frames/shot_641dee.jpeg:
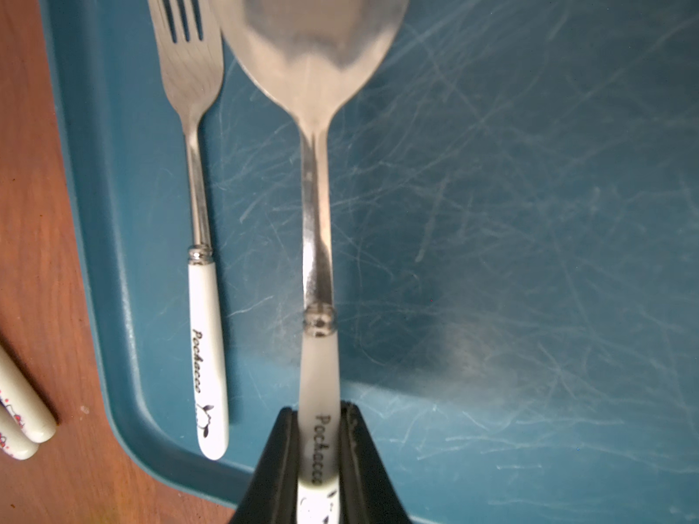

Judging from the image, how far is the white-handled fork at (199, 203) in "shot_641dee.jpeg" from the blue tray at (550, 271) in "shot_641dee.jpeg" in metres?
0.12 m

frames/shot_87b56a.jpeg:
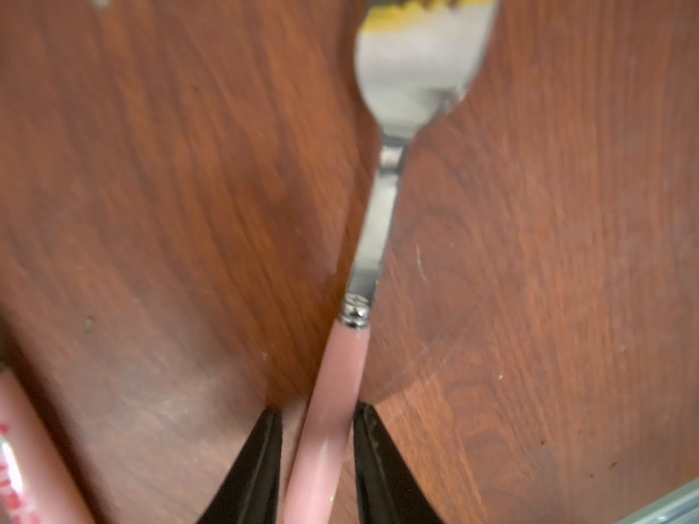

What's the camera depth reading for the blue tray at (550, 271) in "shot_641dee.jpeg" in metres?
0.10 m

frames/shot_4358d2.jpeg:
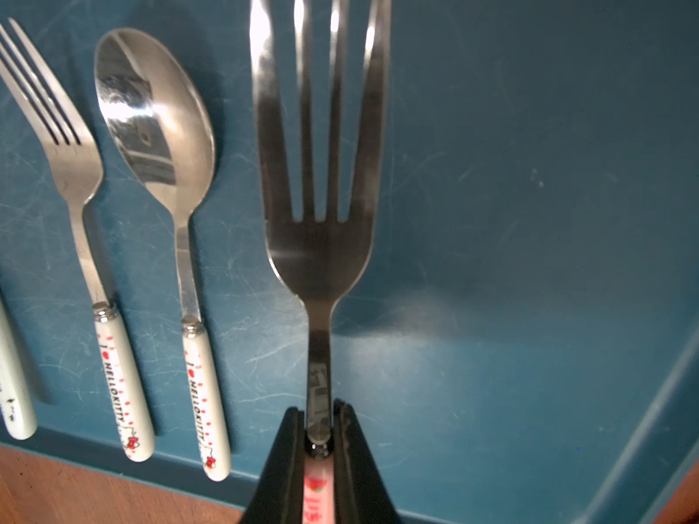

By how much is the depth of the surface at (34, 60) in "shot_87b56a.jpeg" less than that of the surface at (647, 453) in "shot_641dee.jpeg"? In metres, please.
0.06 m

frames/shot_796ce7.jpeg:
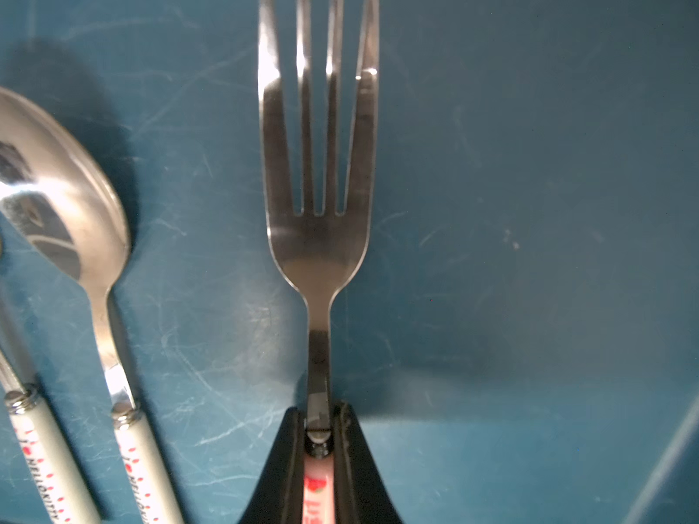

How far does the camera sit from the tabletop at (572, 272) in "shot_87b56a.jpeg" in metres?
0.11 m

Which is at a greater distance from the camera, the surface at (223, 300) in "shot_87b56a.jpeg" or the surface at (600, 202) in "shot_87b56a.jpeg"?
the surface at (600, 202) in "shot_87b56a.jpeg"

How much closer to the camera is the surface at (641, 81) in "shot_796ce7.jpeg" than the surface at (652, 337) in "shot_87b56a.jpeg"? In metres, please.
0.06 m

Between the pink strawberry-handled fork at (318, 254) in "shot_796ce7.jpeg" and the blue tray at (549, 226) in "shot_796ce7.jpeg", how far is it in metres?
0.06 m

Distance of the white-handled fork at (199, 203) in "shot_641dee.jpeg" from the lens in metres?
0.10 m

